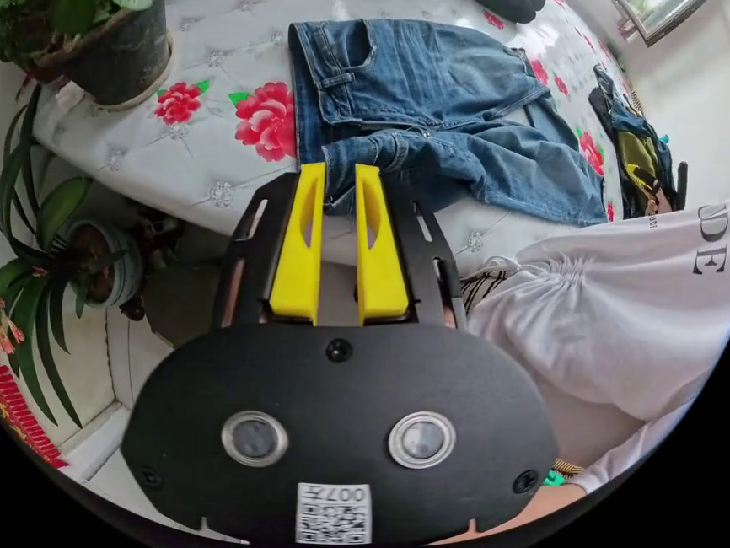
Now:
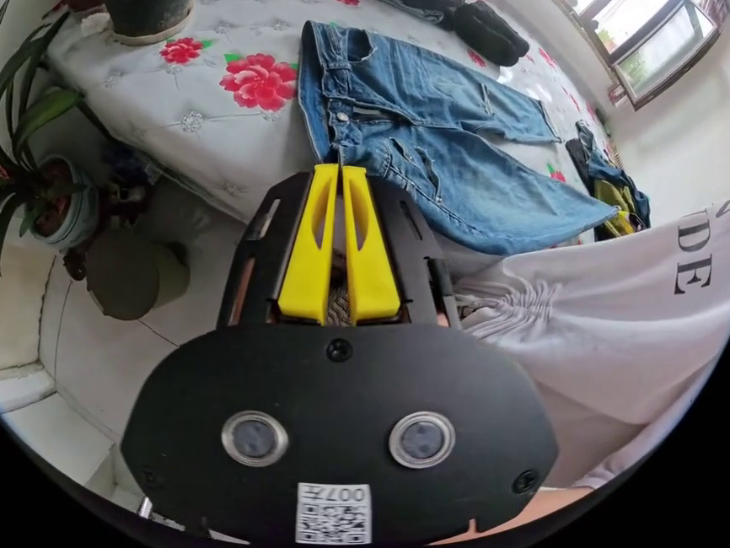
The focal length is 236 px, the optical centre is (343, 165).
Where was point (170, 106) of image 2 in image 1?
[191, 181]
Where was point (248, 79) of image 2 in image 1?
[265, 122]
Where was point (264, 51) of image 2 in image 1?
[272, 78]
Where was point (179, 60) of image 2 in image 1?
[180, 117]
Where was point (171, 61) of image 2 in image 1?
[172, 121]
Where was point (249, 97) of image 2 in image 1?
[274, 146]
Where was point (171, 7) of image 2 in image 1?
[149, 59]
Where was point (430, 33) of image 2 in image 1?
[441, 0]
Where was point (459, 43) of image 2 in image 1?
[473, 5]
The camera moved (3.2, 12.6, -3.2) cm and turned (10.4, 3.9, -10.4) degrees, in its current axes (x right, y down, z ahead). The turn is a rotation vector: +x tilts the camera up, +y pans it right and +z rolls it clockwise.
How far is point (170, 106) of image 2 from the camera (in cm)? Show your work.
Same point in image 1: (191, 181)
Lens distortion: too large to triangulate
Depth by eye ≈ 31.3 cm
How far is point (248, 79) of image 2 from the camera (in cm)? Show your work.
Same point in image 1: (265, 122)
Lens distortion: too large to triangulate
Depth by eye ≈ 38.3 cm
